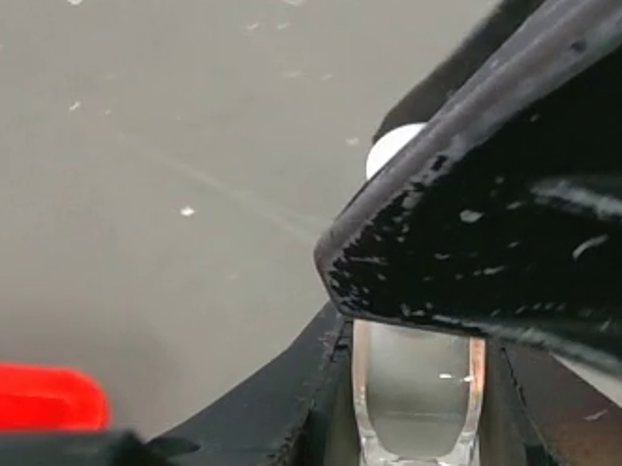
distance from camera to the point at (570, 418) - 83 mm
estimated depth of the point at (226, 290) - 438 mm
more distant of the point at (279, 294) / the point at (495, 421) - the point at (279, 294)
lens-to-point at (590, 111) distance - 58 mm
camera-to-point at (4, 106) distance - 493 mm
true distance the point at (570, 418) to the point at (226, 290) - 364 mm
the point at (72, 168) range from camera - 473 mm
